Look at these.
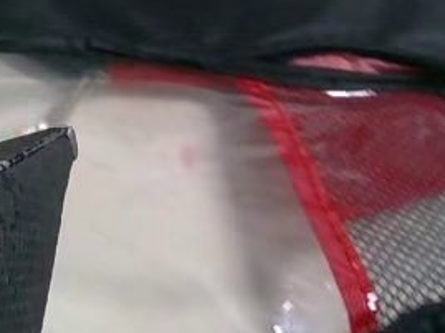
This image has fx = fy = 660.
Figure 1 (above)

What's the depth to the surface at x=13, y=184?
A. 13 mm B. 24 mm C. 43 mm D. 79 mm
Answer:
D. 79 mm
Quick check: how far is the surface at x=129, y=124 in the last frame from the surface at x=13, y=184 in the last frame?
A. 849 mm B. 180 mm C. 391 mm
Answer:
B. 180 mm
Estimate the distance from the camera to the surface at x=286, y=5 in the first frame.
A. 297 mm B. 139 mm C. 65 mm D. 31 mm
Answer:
A. 297 mm
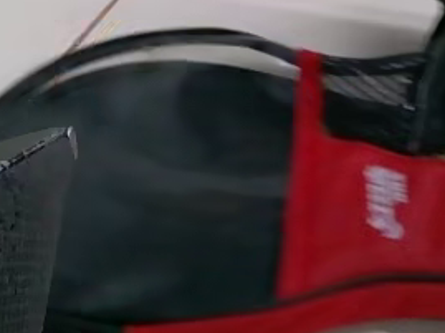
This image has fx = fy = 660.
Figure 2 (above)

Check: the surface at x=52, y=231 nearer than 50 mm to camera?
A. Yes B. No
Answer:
B. No
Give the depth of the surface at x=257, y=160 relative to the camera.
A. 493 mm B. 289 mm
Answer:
B. 289 mm
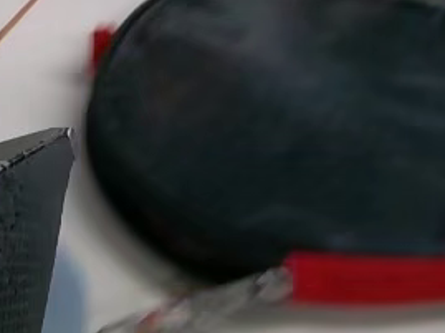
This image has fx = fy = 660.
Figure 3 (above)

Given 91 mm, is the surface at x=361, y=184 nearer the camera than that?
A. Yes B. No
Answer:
B. No
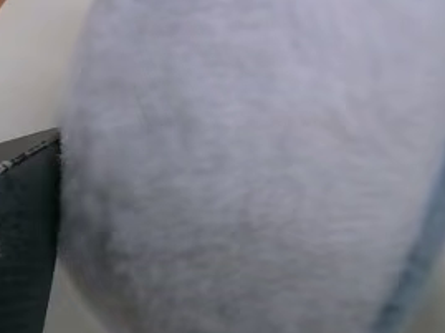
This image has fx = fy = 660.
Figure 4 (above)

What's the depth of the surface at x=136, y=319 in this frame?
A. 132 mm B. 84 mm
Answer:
B. 84 mm
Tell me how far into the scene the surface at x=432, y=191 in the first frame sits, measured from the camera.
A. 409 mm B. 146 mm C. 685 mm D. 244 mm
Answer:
D. 244 mm
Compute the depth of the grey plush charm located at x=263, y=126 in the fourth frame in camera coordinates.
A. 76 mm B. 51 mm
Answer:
A. 76 mm
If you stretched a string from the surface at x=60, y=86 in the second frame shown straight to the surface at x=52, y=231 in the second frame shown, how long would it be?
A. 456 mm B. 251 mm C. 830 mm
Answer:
B. 251 mm
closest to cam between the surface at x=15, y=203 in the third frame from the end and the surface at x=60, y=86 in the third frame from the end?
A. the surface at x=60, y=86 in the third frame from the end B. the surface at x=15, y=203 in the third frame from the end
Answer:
B. the surface at x=15, y=203 in the third frame from the end
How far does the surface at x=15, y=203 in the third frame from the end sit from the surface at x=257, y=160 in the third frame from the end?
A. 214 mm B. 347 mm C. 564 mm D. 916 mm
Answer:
A. 214 mm
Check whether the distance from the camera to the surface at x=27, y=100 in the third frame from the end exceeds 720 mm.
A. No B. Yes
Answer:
A. No
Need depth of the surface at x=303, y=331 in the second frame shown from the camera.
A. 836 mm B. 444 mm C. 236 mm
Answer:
C. 236 mm
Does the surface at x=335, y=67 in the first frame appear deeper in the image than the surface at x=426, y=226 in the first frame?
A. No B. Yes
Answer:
B. Yes
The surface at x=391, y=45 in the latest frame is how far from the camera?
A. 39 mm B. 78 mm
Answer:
B. 78 mm
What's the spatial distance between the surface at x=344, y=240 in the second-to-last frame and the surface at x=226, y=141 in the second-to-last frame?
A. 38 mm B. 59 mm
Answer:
B. 59 mm
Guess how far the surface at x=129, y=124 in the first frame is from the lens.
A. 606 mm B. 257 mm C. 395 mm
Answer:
B. 257 mm
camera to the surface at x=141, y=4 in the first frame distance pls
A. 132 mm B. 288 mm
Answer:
B. 288 mm
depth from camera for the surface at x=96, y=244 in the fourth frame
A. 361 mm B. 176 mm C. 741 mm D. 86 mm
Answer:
D. 86 mm
